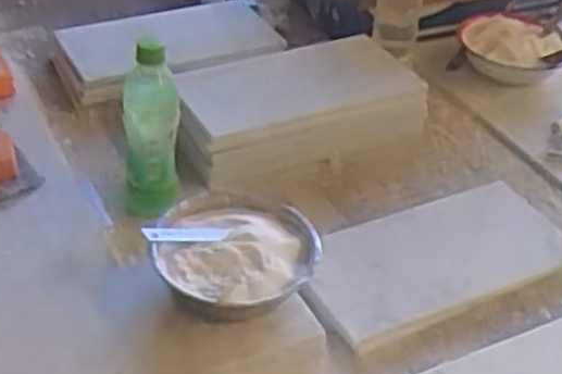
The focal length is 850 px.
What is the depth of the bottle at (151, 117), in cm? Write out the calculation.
Edge pixels: (147, 38), (156, 217)
Physical size ≈ 20.3 cm
Apparent size = √((156 − 147)² + (217 − 38)²) = 179 px
Depth = focal length × physical size ÷ apparent size = 850 × 20.3 ÷ 179 = 96.4 cm
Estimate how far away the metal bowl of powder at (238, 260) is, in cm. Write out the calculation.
Edge pixels: (148, 251), (322, 251)
Physical size ≈ 15.9 cm
Apparent size = 322 − 148 = 174 px
Depth = focal length × physical size ÷ apparent size = 850 × 15.9 ÷ 174 = 77.7 cm
